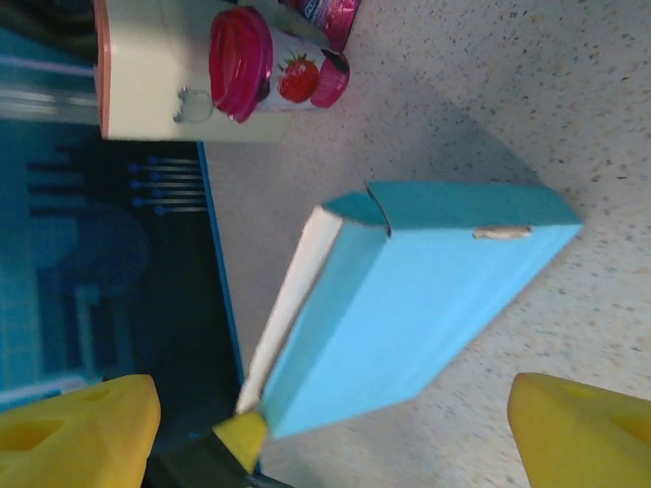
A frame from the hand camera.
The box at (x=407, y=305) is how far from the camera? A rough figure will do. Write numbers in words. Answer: Two hundred one millimetres
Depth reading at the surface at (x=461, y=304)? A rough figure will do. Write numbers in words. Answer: Two hundred twenty-four millimetres
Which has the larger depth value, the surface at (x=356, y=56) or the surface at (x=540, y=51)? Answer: The surface at (x=356, y=56)
